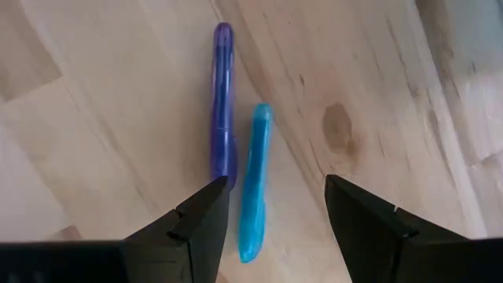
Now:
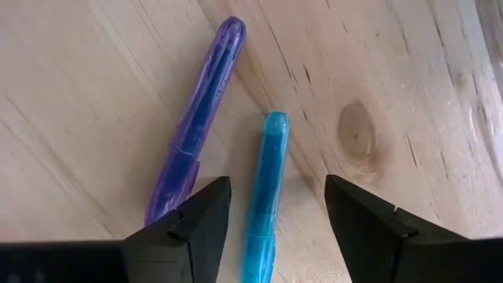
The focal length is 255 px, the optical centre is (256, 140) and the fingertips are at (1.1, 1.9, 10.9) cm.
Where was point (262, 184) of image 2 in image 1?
[253, 159]
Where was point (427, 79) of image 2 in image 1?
[392, 91]
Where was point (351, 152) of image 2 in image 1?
[333, 143]
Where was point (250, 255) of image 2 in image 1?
[245, 217]
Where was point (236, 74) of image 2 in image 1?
[247, 72]
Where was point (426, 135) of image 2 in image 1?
[392, 133]
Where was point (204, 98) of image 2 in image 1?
[221, 87]
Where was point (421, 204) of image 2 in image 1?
[388, 189]
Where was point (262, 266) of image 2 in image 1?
[256, 225]
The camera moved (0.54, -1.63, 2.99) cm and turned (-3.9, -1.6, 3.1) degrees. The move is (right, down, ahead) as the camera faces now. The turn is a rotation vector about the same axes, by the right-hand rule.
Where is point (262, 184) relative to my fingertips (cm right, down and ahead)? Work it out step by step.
In image 1: (253, 159)
Lens distortion: small
Corrected for the turn = (253, 159) rotated by (3.9, 1.6, -3.1) degrees = (261, 142)
Disparity in y = 142 - 184 = -42 px
Pixels from centre = 142 - 140 = 2 px
Depth = (focal length * move down - pixels from centre * move ahead) / disparity = (255 * (-1.63) - 2 * 2.99) / (-42) = (-415.65 - 5.98) / (-42) = -421.63 / (-42) = 10.0 cm
Right of the camera = (x - centre x) * depth / focal length = (262 - 256) * 10.0 / 255 = 0.2 cm
Down from the camera = (y - centre y) * depth / focal length = (184 - 140) * 10.0 / 255 = 1.7 cm
From the fingertips = (right, down, depth) - fingertips = (0.2, 1.7, 10.0) - (1.1, 1.9, 10.9) = (-0.9, -0.2, -0.9) cm
Between the fingers? yes
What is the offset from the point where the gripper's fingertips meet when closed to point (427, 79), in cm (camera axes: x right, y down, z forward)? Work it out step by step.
In image 1: (392, 91)
Lens distortion: small
Corrected for the turn = (392, 91) rotated by (3.9, 1.6, -3.1) degrees = (400, 64)
Disparity in x = 400 - 427 = -27 px
Pixels from centre = 400 - 256 = 144 px
Depth = (focal length * move right - pixels from centre * move ahead) / disparity = (255 * 0.54 - 144 * 2.99) / (-27) = (137.7 - 430.56) / (-27) = -292.86 / (-27) = 10.8 cm
Right of the camera = (x - centre x) * depth / focal length = (427 - 256) * 10.8 / 255 = 7.2 cm
Down from the camera = (y - centre y) * depth / focal length = (79 - 140) * 10.8 / 255 = -2.6 cm
From the fingertips = (right, down, depth) - fingertips = (7.2, -2.6, 10.8) - (1.1, 1.9, 10.9) = (6.1, -4.5, -0.1) cm
Between the fingers? no
